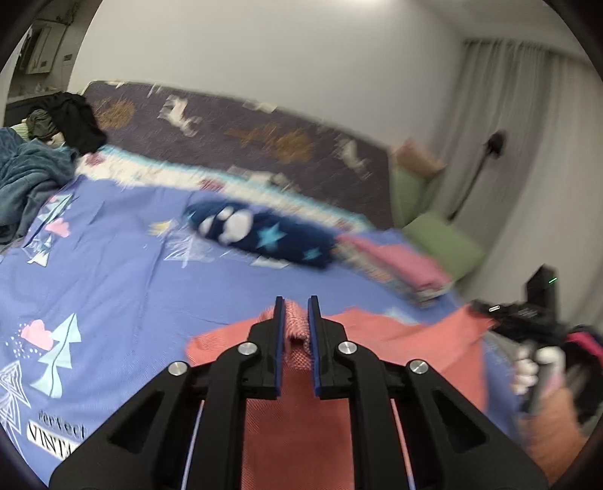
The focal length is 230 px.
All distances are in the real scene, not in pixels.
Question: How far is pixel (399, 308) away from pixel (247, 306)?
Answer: Just about 30.3 centimetres.

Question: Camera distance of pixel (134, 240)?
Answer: Approximately 37.0 centimetres.

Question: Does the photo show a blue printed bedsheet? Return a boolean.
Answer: true

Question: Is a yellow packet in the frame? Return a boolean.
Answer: false

